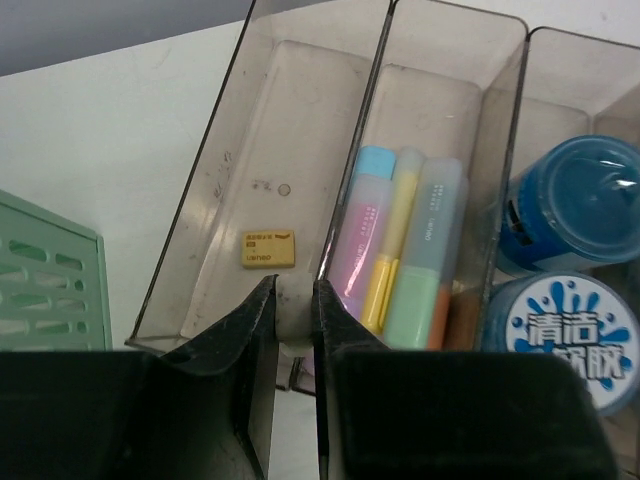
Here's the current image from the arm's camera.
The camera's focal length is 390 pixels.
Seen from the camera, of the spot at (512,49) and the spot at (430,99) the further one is the spot at (430,99).
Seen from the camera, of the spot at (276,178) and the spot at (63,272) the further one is the spot at (276,178).
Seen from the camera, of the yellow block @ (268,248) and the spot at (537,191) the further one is the yellow block @ (268,248).
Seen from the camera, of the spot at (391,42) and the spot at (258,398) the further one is the spot at (391,42).
